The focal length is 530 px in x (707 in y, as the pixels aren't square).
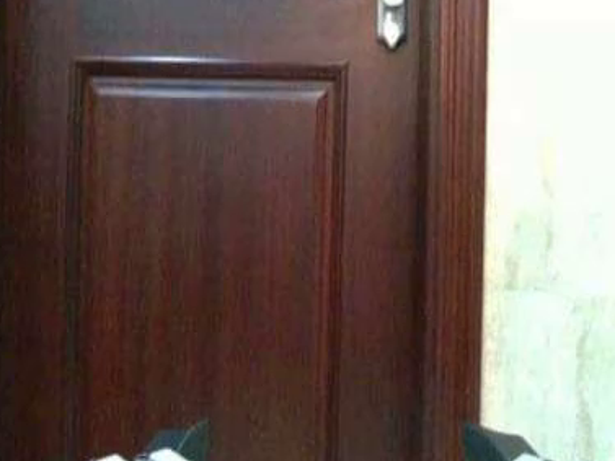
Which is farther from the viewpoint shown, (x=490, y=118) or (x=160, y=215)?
(x=160, y=215)

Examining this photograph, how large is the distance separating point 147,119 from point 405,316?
466 mm

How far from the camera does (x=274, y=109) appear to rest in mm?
837

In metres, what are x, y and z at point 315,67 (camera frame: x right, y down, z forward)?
(0.011, -0.190, 0.837)

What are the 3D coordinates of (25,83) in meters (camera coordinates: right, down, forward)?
(-0.453, -0.175, 0.853)

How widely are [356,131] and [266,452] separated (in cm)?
40.0

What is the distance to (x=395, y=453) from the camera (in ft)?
2.633

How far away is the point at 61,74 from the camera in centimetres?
85.3

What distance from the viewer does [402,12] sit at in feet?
2.692

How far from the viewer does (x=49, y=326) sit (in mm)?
833

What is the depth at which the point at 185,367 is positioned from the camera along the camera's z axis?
82.5cm

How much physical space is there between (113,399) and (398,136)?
0.545 m

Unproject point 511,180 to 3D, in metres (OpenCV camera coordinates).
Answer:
(0.274, -0.050, 0.716)

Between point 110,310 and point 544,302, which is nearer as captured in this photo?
point 544,302

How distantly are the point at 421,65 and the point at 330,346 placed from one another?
34.8 centimetres

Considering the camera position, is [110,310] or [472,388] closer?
[472,388]

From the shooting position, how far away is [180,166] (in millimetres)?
839

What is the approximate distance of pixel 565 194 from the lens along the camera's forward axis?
0.711 metres

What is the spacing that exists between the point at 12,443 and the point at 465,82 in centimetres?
79.5

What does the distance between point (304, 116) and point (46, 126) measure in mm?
411

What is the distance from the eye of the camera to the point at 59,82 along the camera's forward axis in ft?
2.796
